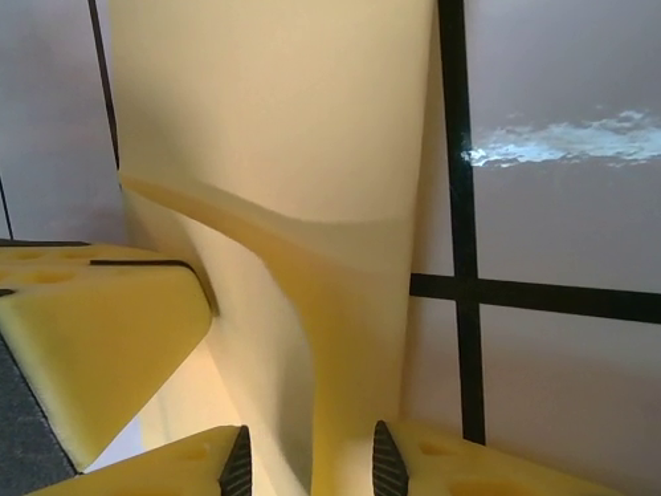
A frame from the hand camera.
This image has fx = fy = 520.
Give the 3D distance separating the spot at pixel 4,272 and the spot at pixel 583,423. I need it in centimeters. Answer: about 10.7 cm
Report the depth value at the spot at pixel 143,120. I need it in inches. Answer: about 5.0 in
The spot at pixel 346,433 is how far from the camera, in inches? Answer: about 4.1 in
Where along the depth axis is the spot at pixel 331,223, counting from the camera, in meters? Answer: about 0.094 m
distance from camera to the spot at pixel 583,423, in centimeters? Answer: about 7.5 cm
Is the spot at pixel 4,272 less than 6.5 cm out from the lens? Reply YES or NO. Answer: NO
